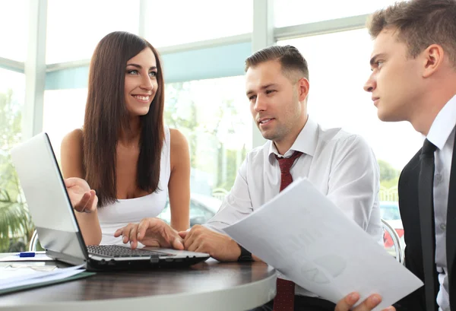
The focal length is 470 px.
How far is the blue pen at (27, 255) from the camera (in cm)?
144.6
